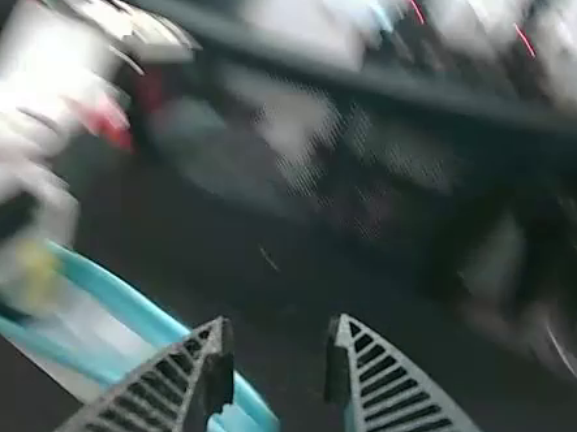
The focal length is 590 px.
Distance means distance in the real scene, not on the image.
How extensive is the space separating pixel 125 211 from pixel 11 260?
0.374m

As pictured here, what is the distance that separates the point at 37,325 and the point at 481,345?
15.14 inches

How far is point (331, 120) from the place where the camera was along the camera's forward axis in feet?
1.733

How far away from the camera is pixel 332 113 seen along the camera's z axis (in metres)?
0.523

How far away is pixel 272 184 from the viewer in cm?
61.3

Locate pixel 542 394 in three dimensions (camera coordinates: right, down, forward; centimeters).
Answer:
(19.6, 13.8, 45.7)

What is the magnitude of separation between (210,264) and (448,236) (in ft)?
0.722

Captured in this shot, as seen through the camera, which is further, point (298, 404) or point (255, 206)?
point (255, 206)

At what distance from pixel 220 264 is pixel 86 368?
32.6 centimetres

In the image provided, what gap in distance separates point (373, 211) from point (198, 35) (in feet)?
0.745

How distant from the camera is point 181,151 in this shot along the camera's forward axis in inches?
25.29

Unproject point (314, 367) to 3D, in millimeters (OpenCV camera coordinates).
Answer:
(20, 114, 440)

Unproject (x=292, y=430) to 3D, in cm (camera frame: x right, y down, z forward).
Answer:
(0.3, 14.3, 39.2)

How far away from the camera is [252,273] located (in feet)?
1.705

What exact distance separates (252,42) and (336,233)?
0.205 m

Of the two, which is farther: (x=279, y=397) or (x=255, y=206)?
(x=255, y=206)

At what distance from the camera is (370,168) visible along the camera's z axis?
543 millimetres

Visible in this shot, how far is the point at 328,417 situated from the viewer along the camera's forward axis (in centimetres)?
40.6

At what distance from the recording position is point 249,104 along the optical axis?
561 millimetres

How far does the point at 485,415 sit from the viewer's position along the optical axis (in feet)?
1.411
